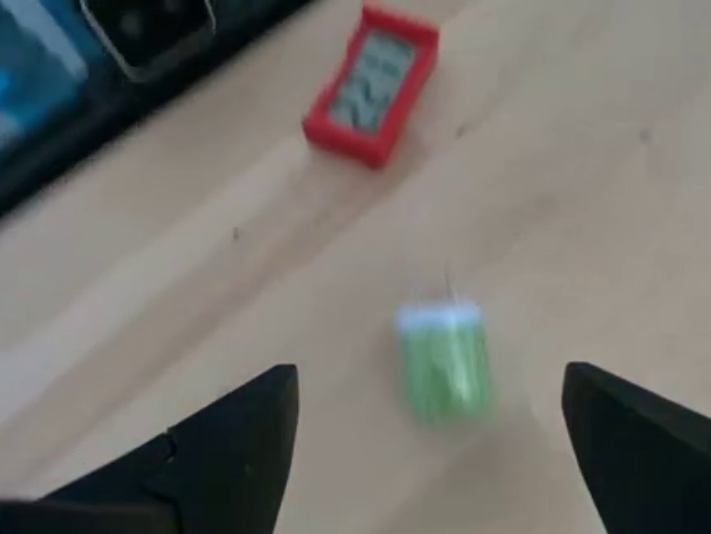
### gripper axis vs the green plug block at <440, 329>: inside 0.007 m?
no

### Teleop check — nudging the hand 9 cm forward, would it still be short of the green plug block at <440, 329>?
no

